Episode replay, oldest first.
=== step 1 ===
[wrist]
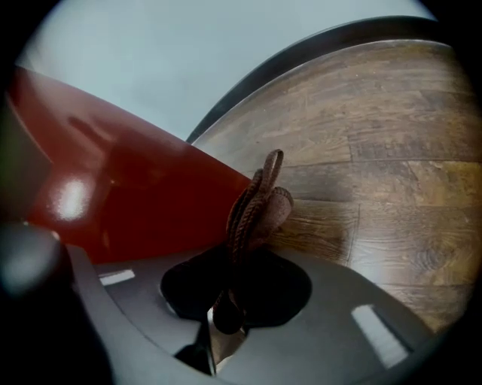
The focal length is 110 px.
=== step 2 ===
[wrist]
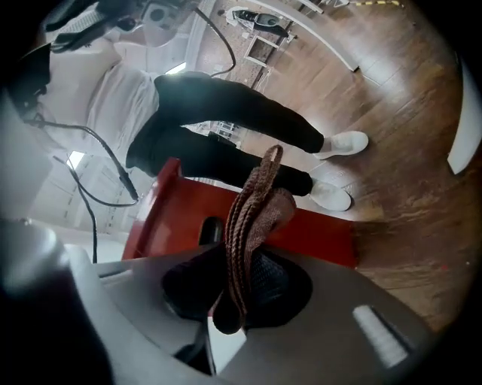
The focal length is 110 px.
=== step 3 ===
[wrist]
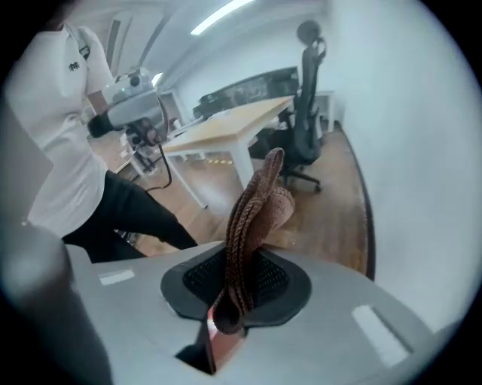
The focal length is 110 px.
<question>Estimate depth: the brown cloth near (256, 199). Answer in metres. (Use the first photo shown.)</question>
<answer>Around 0.093 m.</answer>
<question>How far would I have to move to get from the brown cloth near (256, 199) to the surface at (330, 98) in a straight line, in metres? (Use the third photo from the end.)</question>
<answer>Around 0.260 m.</answer>
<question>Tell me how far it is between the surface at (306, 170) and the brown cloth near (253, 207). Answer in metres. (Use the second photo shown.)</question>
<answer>Around 0.588 m.</answer>
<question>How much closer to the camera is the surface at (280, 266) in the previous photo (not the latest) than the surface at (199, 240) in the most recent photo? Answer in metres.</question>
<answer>0.798 m.</answer>
